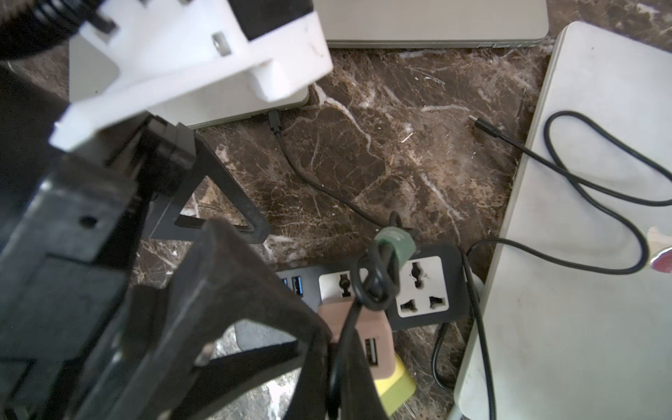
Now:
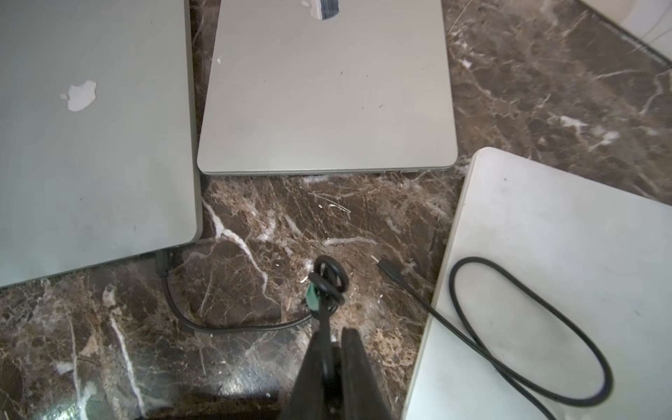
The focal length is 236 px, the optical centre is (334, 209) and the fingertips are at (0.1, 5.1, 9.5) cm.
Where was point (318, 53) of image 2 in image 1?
out of view
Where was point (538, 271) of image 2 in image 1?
[619, 122]
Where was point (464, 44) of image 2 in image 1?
out of view
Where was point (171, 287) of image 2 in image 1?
[281, 146]
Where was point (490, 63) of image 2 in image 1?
out of view
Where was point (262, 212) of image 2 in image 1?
[361, 83]
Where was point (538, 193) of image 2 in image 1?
[621, 60]
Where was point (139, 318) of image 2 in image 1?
[253, 172]
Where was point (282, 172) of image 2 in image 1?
[383, 42]
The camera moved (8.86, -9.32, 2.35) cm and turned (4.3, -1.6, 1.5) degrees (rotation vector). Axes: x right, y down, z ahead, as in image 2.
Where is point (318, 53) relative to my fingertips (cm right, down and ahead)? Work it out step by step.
Same point in image 1: out of view, so can't triangulate
Depth ~ 21.1 cm
Right of the camera ~ -1.4 cm
Down from the camera ~ -13.0 cm
Offset = (right, down, depth) - fingertips = (-1.4, -13.0, 21.1) - (0.1, 5.1, 9.5) = (-1.5, -18.1, 11.6) cm
Between the fingers? no
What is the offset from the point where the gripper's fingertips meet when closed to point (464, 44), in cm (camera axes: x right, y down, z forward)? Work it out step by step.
Same point in image 1: out of view, so can't triangulate
Depth ~ 21.7 cm
Right of the camera ~ 12.0 cm
Down from the camera ~ -14.2 cm
Offset = (right, down, depth) - fingertips = (12.0, -14.2, 21.7) - (0.1, 5.1, 9.5) = (11.9, -19.3, 12.2) cm
Between the fingers? no
